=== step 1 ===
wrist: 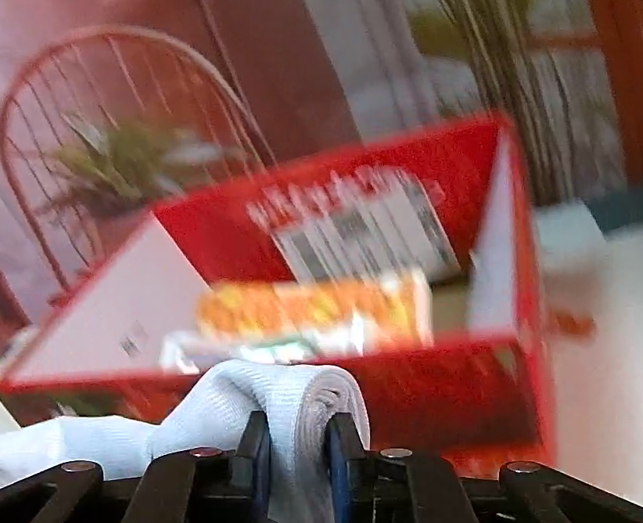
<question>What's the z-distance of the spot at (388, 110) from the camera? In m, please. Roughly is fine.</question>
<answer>0.61</answer>
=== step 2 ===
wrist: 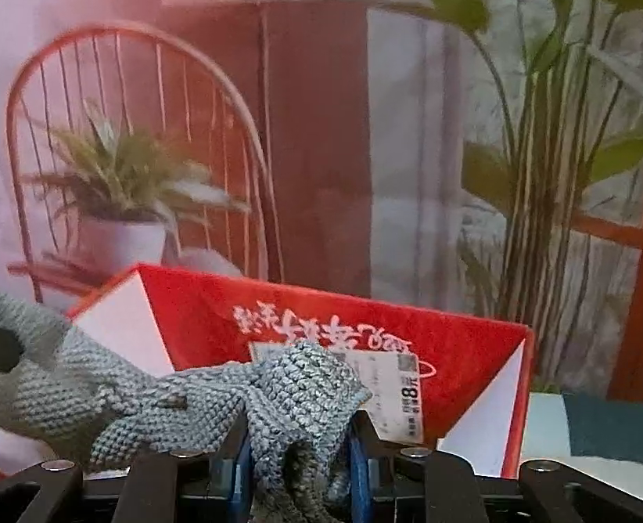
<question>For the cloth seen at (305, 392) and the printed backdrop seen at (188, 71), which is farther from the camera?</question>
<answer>printed backdrop</answer>
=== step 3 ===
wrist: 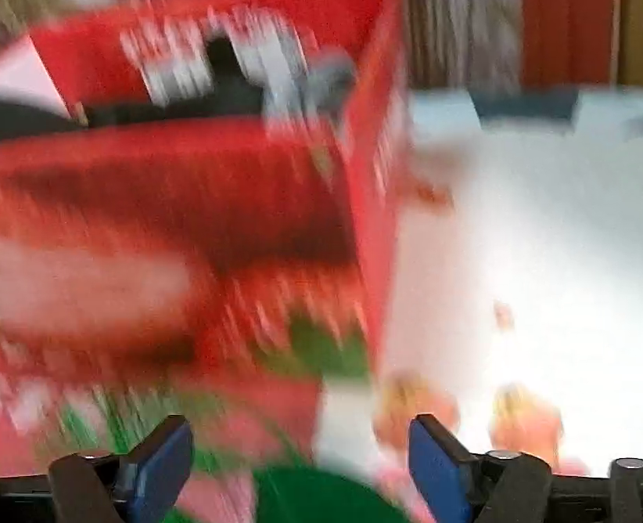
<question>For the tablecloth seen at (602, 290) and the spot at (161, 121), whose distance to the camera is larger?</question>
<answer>spot at (161, 121)</answer>
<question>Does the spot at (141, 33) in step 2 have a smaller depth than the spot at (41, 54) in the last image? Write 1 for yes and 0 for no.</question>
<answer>0</answer>
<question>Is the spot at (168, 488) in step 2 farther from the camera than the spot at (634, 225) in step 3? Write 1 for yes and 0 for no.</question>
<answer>0</answer>
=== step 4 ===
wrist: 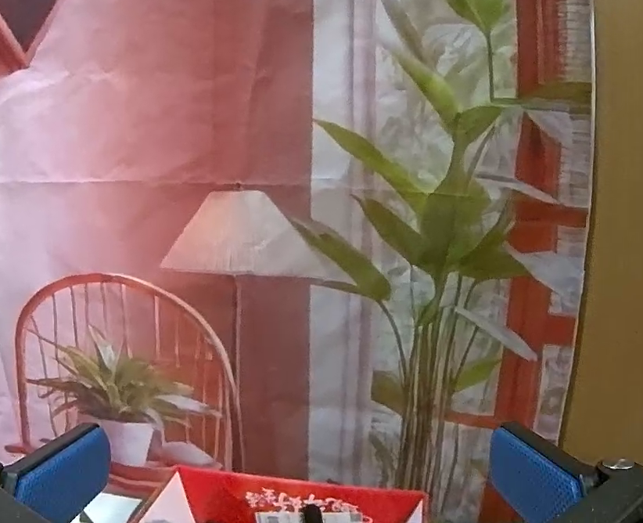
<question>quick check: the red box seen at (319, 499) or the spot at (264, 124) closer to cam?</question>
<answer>red box seen at (319, 499)</answer>
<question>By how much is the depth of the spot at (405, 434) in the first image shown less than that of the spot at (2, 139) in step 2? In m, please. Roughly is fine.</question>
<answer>0.50</answer>
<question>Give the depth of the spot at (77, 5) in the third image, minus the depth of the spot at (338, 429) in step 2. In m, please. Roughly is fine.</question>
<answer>0.48</answer>
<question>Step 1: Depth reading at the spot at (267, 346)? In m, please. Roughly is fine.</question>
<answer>0.36</answer>
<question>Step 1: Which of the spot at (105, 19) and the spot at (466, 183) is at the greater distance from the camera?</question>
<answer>spot at (105, 19)</answer>
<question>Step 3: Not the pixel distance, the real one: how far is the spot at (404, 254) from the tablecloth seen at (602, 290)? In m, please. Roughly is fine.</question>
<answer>0.11</answer>
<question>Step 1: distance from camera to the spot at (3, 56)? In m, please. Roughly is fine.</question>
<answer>0.66</answer>
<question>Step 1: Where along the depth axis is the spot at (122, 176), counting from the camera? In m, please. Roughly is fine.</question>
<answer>0.72</answer>
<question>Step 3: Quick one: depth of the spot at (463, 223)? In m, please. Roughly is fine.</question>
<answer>0.33</answer>
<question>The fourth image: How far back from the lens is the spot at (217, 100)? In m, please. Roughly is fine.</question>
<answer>0.77</answer>
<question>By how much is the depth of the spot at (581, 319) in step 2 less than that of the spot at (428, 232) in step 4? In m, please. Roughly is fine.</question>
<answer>0.22</answer>
